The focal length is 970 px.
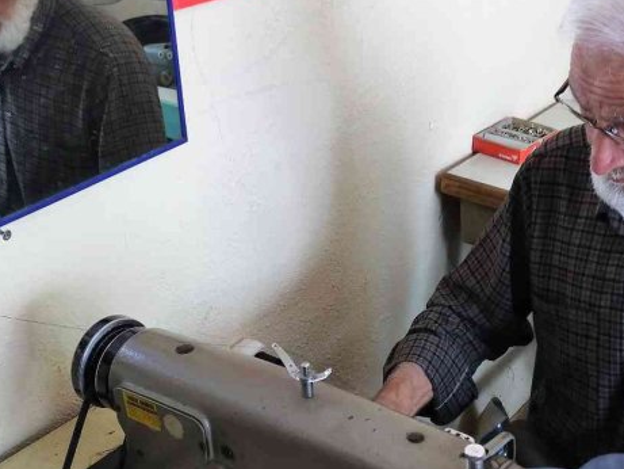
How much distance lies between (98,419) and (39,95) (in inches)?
17.7

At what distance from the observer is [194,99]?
1.33 metres

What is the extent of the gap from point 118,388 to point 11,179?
269 mm

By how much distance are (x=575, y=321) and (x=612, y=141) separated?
31 cm

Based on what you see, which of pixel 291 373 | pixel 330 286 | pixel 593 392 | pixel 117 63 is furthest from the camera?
pixel 330 286

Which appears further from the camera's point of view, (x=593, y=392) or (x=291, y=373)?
(x=593, y=392)

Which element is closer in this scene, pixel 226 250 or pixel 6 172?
pixel 6 172

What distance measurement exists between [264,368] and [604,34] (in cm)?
59

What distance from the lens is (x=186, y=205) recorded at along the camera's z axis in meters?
1.38

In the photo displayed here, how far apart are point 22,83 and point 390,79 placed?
30.0 inches

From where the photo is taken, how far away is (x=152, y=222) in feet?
4.39

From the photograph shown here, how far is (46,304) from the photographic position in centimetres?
124

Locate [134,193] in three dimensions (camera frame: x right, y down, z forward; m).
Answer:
(-0.23, -0.05, 1.29)

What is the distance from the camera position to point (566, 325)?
1.44m

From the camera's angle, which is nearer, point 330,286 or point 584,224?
point 584,224

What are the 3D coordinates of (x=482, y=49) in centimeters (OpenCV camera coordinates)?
(35, -37, 196)

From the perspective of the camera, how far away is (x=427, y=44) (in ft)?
5.81

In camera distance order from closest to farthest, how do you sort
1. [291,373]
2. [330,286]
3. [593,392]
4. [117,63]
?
[291,373] < [117,63] < [593,392] < [330,286]

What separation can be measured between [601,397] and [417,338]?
29 cm

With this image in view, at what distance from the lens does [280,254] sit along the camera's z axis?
1590 mm

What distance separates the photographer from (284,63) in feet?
4.80

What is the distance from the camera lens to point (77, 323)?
1285mm

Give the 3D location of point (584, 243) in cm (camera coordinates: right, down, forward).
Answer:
(40, 1, 140)
